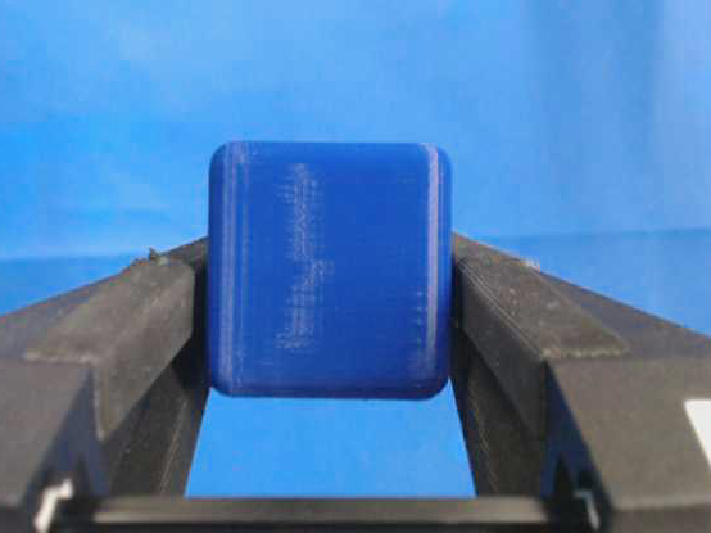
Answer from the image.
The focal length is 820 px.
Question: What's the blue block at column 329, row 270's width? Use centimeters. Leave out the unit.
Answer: 3.9

